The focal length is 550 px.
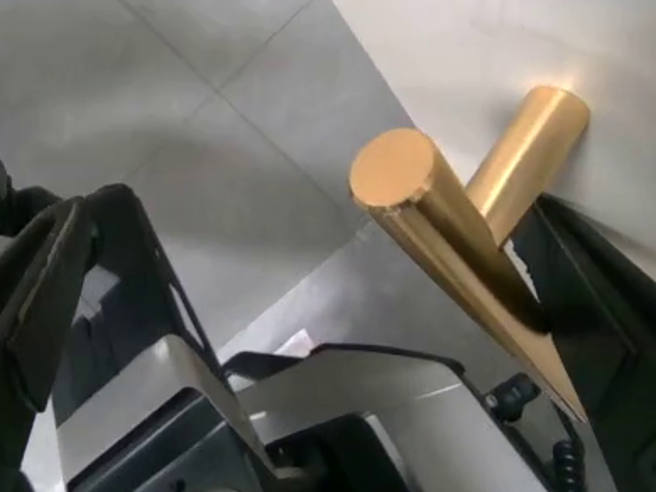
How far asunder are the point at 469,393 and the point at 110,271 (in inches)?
14.90

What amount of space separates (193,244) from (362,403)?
377 millimetres

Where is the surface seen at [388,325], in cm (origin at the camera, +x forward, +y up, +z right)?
(86.3, -12.0, 8.8)

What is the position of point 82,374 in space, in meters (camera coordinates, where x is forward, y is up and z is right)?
(0.485, -0.118, -0.225)

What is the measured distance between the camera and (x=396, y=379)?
61.3 cm

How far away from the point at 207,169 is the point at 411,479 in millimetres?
465

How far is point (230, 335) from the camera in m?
1.016

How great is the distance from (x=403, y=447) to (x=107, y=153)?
501 millimetres

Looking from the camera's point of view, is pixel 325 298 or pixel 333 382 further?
pixel 325 298

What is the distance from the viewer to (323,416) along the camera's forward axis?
0.628 m

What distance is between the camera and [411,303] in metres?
0.854

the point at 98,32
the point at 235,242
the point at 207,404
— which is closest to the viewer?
the point at 207,404

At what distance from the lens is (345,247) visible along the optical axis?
3.114ft

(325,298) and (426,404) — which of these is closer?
(426,404)

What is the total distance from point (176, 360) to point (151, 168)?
37.1cm

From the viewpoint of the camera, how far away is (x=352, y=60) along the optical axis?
730 mm

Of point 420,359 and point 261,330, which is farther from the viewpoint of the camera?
point 261,330

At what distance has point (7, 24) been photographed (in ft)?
1.792

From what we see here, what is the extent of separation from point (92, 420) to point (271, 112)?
0.456m

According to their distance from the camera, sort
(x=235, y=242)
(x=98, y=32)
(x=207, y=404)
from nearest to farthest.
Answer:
(x=207, y=404)
(x=98, y=32)
(x=235, y=242)

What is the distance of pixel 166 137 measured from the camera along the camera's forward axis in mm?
710

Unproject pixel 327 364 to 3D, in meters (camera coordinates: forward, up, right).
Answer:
(0.664, -0.140, -0.003)

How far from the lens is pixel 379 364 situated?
0.630 meters
